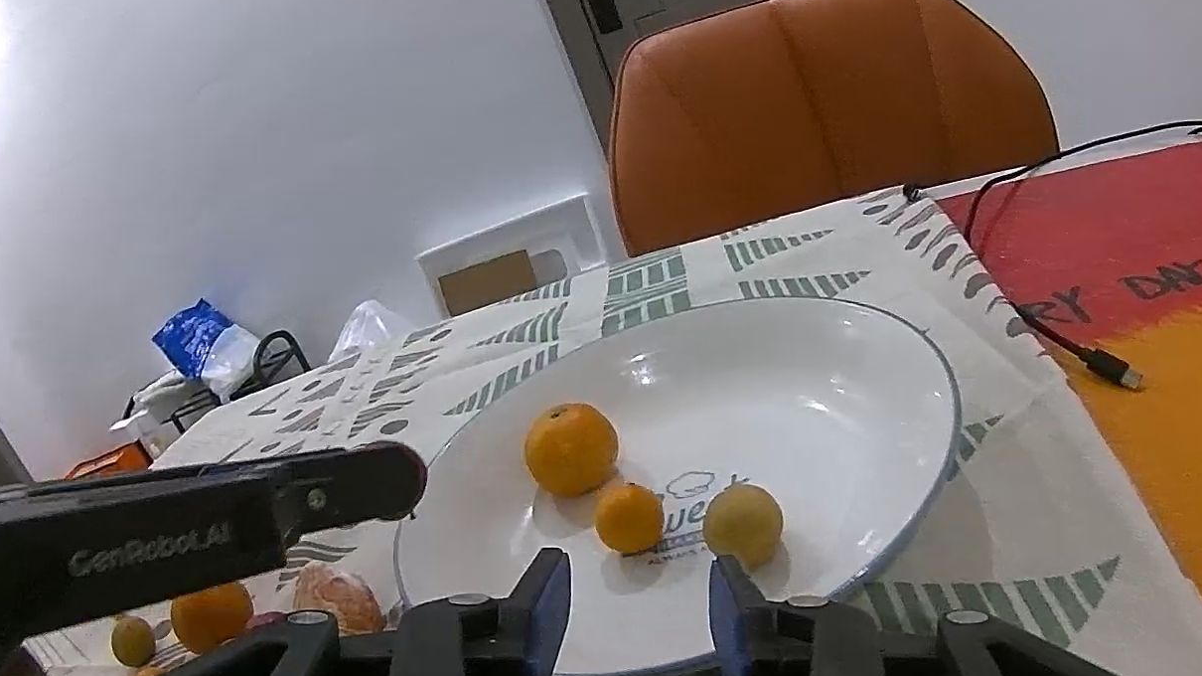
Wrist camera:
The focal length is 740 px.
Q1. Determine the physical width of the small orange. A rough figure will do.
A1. 24 millimetres

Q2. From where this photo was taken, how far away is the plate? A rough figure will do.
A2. 295 millimetres

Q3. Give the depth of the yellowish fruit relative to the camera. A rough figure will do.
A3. 227 millimetres

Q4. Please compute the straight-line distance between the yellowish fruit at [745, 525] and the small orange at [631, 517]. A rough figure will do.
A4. 43 millimetres

